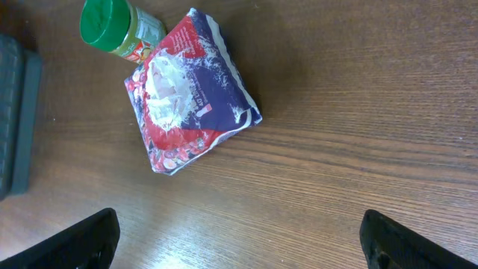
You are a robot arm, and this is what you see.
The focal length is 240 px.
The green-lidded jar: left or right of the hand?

Left

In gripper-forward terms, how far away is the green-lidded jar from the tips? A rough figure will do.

About 23 cm

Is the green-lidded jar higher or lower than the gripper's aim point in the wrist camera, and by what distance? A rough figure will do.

Up: 7 cm

